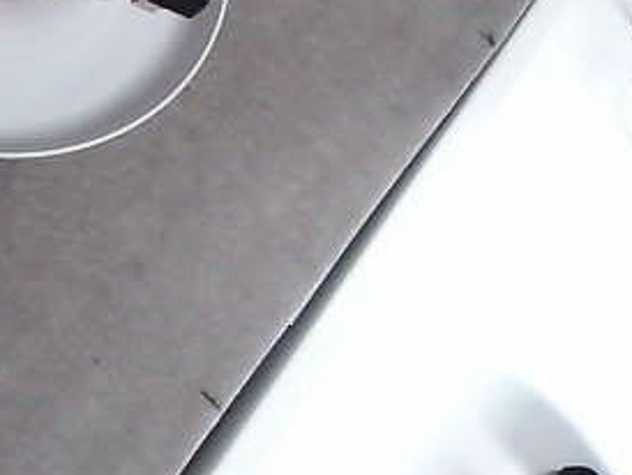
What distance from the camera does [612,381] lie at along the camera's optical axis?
488 mm

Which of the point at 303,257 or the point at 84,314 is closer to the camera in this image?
the point at 84,314

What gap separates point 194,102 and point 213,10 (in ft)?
0.12

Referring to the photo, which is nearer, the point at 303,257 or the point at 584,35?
the point at 303,257

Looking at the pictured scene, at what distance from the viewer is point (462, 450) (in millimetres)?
444

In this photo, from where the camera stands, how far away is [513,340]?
0.47 metres

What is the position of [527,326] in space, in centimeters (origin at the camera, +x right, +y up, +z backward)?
(9.3, -3.9, -47.2)

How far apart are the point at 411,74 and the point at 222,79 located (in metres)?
0.09

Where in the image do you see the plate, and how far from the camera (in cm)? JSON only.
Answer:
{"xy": [1, 74], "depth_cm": 37.9}

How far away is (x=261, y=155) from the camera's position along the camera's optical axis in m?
0.43

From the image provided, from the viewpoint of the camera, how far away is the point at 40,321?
374mm

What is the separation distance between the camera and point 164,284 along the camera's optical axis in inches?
15.65

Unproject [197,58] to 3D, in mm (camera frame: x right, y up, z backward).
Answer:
(-47, 70, -406)

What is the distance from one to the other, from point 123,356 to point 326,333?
0.08 m

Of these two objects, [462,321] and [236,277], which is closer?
[236,277]

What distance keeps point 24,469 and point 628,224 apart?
0.30 m

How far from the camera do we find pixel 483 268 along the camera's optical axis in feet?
1.53

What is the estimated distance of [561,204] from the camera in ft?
1.63
